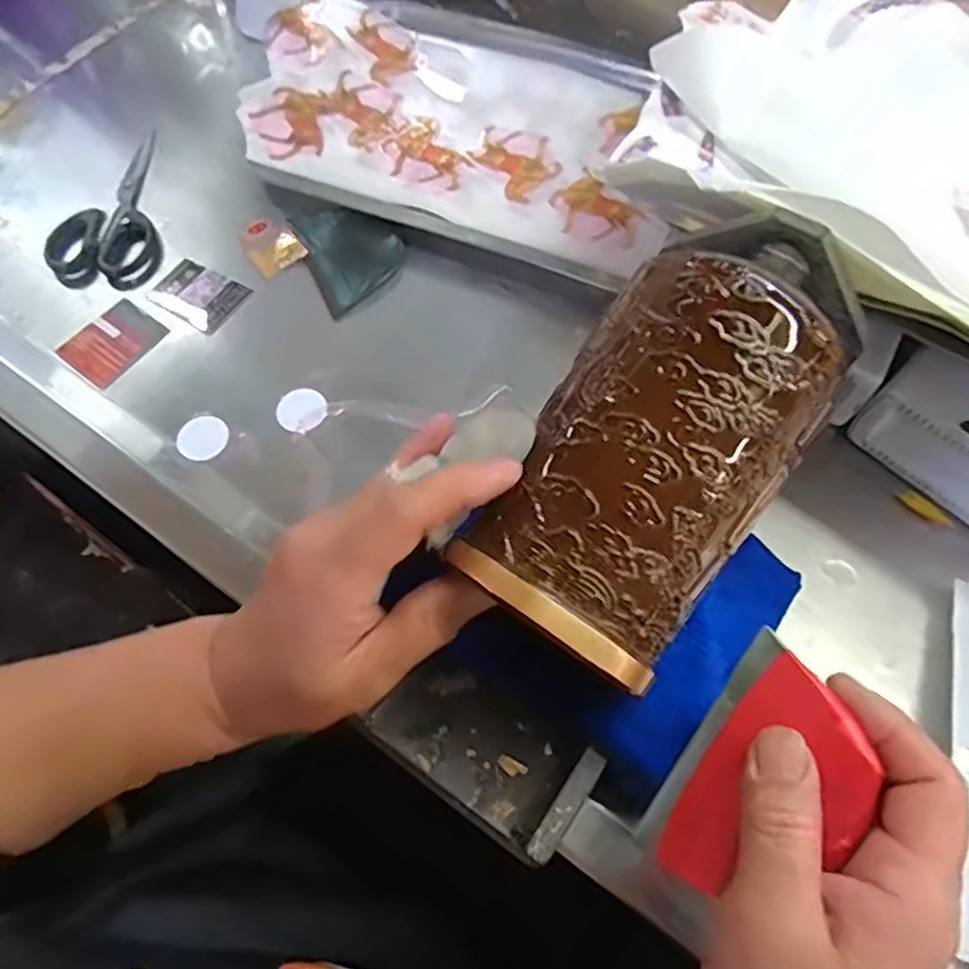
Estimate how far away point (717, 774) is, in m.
0.230
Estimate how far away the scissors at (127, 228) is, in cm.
46.5
